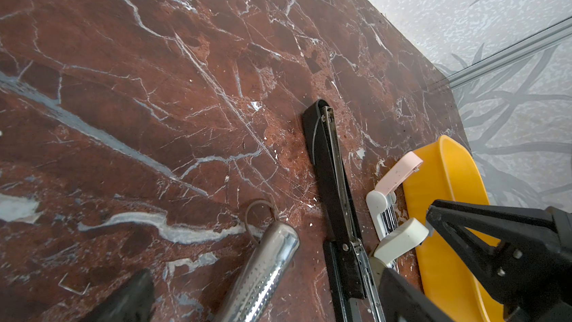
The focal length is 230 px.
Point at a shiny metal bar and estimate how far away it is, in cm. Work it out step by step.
Location: (247, 299)
Edge pixels: (233, 286), (266, 305)
Apparent span = sqrt((266 - 233)^2 + (305 - 286)^2) = 38 px
Real span ≈ 2.4 cm
Distance from the camera = focal length * real span / apparent span = 230 * 2.4 / 38 = 14.5 cm
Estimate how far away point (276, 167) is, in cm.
22.5
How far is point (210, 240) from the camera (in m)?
0.169
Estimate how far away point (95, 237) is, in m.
0.132
